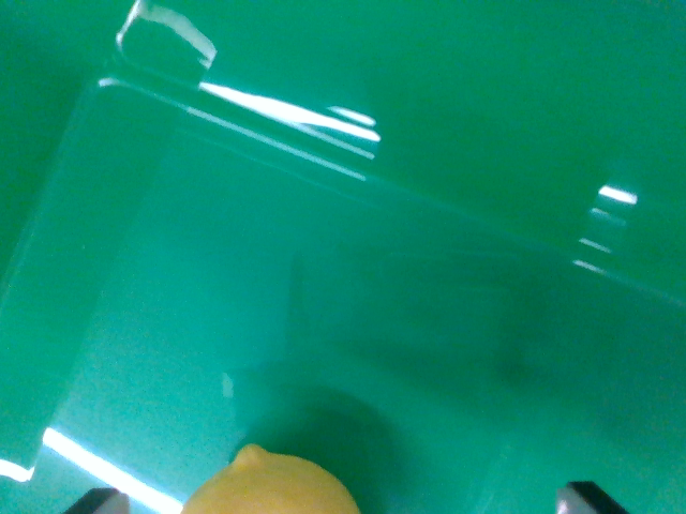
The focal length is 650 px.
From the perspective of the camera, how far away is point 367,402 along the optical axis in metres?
0.196

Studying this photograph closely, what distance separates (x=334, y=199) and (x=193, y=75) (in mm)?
54

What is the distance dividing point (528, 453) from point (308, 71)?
0.125m

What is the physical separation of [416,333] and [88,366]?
3.96 inches

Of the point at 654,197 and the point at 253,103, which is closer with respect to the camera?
the point at 654,197

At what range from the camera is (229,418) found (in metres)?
0.199

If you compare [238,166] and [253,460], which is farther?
[238,166]

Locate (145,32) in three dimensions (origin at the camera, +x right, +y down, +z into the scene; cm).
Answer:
(-5.5, -6.2, 17.8)

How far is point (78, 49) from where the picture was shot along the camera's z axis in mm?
187

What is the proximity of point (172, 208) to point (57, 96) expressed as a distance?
45 millimetres

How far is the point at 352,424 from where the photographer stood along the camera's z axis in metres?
0.196

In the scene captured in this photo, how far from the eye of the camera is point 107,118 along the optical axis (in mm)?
200

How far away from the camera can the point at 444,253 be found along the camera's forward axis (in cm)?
19.4

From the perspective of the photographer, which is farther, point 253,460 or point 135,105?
point 135,105

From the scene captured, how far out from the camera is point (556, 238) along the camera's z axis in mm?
188

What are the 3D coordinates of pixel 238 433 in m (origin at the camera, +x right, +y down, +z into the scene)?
(-0.033, 0.051, 0.199)

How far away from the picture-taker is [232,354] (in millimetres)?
199

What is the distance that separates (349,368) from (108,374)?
0.074 meters

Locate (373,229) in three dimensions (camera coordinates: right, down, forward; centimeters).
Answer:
(0.8, -1.0, 19.5)

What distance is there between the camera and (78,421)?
0.202 metres

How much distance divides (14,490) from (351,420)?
0.106 meters
